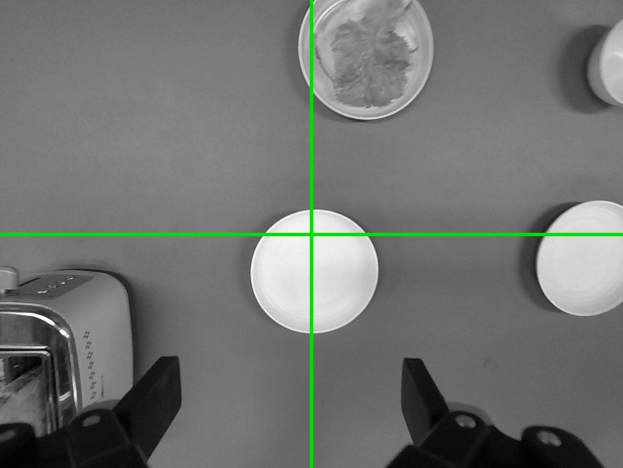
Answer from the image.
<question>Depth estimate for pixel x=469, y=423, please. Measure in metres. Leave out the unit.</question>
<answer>0.102</answer>
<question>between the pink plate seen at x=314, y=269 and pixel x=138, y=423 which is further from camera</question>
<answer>pink plate seen at x=314, y=269</answer>
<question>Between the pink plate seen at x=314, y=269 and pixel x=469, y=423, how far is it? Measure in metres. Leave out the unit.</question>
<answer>0.510</answer>
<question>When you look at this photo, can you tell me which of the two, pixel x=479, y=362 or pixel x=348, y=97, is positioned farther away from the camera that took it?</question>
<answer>pixel x=479, y=362</answer>
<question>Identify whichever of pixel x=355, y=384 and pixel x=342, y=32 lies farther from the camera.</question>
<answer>pixel x=355, y=384</answer>
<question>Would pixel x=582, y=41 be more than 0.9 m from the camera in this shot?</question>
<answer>No.</answer>
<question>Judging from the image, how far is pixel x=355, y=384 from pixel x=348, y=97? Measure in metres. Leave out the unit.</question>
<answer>0.474</answer>
